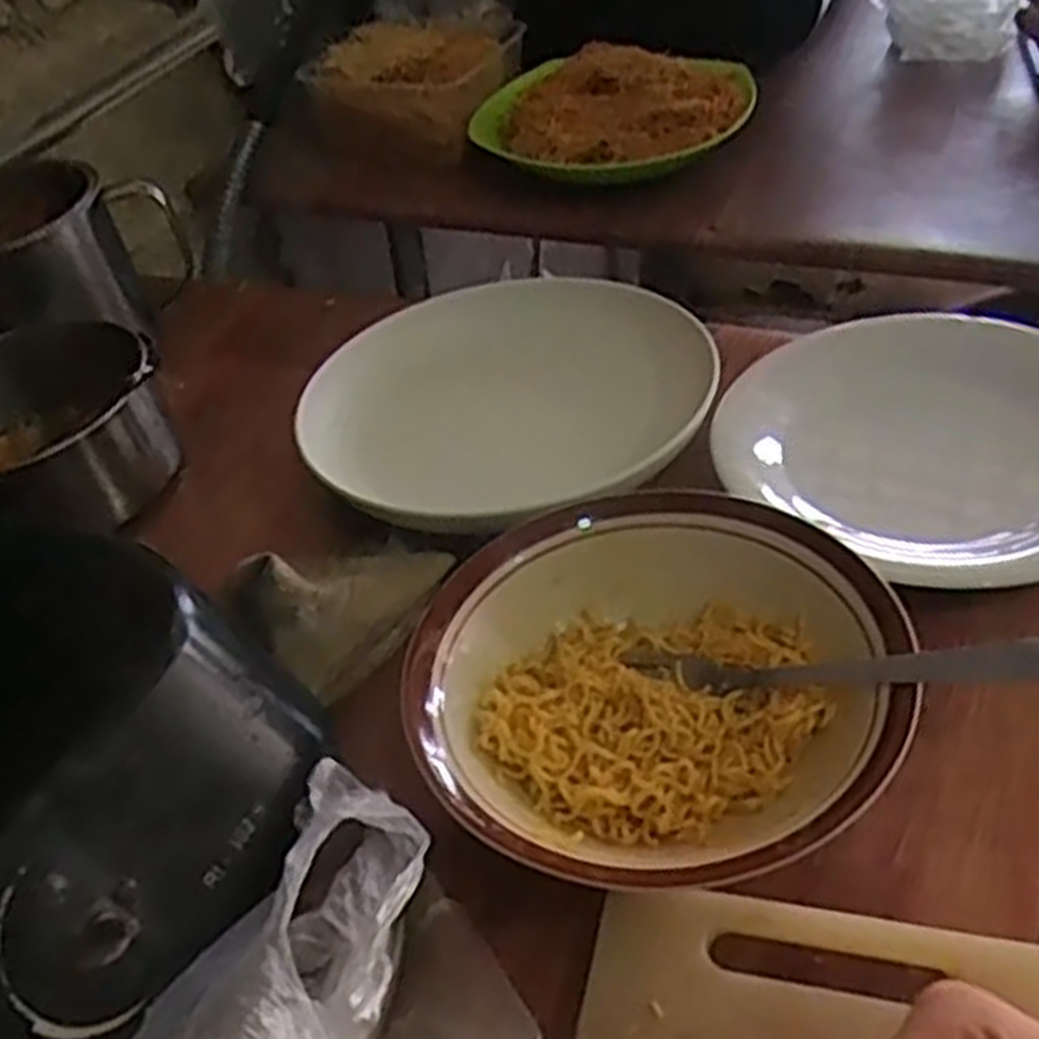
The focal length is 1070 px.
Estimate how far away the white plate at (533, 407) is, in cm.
56.3
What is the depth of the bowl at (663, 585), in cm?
39.7
